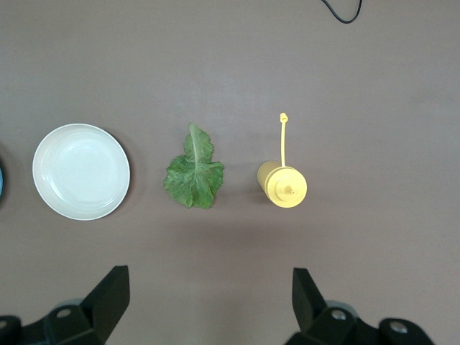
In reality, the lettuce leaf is 0.109 m wide.
